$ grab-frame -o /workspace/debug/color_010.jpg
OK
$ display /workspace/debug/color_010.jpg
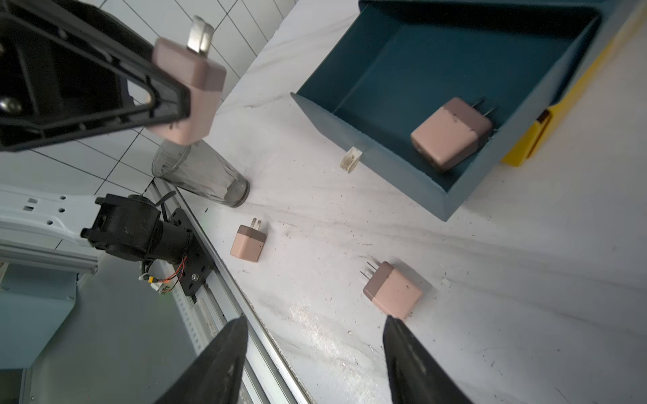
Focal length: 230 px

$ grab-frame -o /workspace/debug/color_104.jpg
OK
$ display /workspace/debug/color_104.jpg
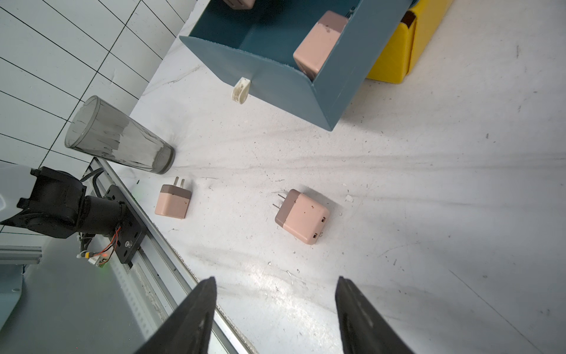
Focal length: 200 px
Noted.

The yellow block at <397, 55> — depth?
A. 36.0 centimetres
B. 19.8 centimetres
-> B.
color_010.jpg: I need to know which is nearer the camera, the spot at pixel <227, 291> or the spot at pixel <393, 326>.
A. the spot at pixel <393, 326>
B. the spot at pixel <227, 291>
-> A.
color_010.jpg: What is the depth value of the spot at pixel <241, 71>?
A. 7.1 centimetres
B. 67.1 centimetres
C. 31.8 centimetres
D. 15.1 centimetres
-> B.
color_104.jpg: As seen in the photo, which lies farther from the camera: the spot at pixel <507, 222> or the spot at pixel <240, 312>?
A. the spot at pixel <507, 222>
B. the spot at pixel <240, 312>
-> B.
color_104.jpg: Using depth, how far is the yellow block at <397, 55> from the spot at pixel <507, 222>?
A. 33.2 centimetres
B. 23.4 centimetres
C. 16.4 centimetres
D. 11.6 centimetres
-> C.
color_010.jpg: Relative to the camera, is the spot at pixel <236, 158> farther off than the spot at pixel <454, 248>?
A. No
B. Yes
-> B.
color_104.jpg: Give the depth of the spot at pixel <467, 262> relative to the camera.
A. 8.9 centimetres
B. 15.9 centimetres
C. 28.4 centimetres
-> B.
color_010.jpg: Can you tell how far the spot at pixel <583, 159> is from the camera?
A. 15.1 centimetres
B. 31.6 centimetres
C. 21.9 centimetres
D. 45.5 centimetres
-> C.
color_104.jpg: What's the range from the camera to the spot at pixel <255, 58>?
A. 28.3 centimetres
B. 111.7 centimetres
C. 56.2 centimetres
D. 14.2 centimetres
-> D.
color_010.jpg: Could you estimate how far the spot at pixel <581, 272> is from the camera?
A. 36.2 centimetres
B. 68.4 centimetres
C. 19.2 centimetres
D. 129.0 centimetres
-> C.
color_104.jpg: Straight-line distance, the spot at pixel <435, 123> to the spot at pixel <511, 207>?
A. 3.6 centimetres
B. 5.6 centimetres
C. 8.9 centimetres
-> C.
